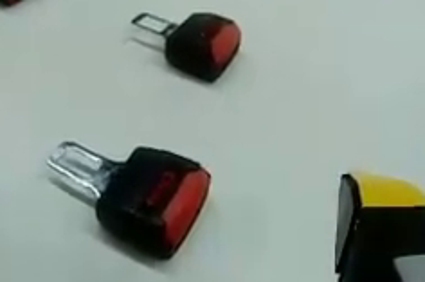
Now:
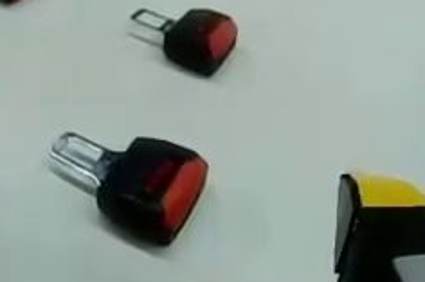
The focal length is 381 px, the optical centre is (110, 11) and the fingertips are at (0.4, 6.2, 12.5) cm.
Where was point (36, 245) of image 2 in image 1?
[34, 256]
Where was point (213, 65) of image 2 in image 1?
[216, 71]
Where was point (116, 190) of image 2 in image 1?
[116, 202]
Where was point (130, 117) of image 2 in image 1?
[130, 123]
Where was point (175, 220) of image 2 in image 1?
[176, 234]
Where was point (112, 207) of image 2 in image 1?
[112, 220]
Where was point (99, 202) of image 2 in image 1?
[99, 213]
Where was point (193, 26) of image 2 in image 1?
[196, 30]
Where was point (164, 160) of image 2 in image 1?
[166, 173]
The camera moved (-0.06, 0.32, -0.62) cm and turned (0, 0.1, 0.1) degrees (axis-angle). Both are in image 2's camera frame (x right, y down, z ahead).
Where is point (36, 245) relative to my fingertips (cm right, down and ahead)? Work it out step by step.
Same point in image 1: (34, 256)
Lens distortion: too large to triangulate
Depth by eye ≈ 17.5 cm
Right of the camera ≈ -4.0 cm
Down from the camera ≈ 12.7 cm
Offset = (right, down, depth) - fingertips = (-4.0, 12.7, 17.5) - (0.4, 6.2, 12.5) = (-4.4, 6.5, 5.0) cm
Would closing now pinch that exact spot? no
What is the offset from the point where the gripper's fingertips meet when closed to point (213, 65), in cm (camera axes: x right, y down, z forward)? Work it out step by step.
Same point in image 1: (216, 71)
Lens distortion: small
Corrected for the turn = (216, 71) rotated by (0, -0.1, -0.1) degrees = (215, 71)
Shift in y = 71 - 65 = 6 px, too small to triangulate
Depth by eye ≈ 28.1 cm
Right of the camera ≈ 7.8 cm
Down from the camera ≈ 4.1 cm
Offset = (right, down, depth) - fingertips = (7.8, 4.1, 28.1) - (0.4, 6.2, 12.5) = (7.4, -2.1, 15.6) cm
Would closing now pinch that exact spot? no
